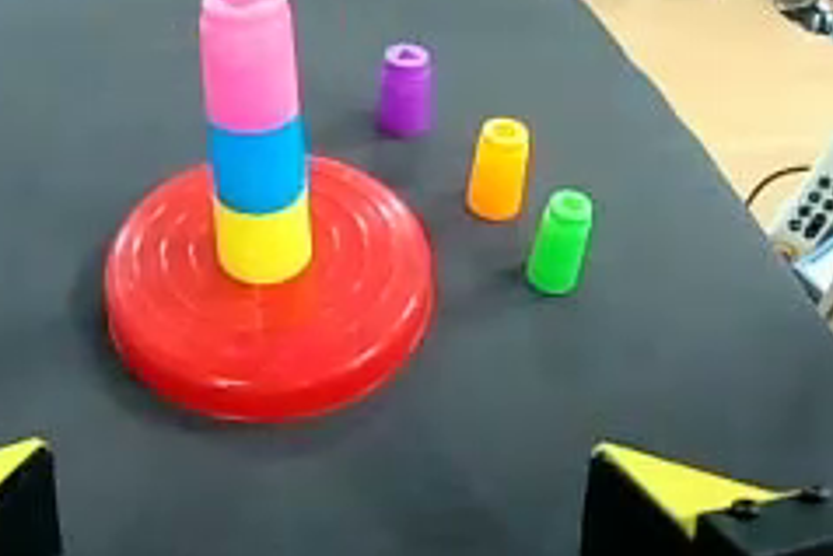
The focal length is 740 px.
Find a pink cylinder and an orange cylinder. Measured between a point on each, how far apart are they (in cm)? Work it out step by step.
Pink cylinder: at (250, 64), depth ≈ 29.2 cm
Orange cylinder: at (505, 145), depth ≈ 40.1 cm
Gap in the image plane ≈ 13.4 cm
Depth gap = 40.1 − 29.2 = 10.9 cm
Distance = √(gap in the image plane² + depth gap²) = √(13.4² + 10.9²) = 17.3 cm
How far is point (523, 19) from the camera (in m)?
0.628
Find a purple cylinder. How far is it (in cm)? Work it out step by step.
Pixel: (404, 92)
Edge pixels: (406, 43), (406, 134)
Apparent span = 134 − 43 = 91 px
True span ≈ 6.0 cm
Depth = focal length × true span ÷ apparent span = 740 × 6.0 ÷ 91 = 48.8 cm
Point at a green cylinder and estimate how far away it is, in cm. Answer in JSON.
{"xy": [568, 222], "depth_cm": 35.3}
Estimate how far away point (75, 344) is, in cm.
36.0
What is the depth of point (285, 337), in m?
0.336
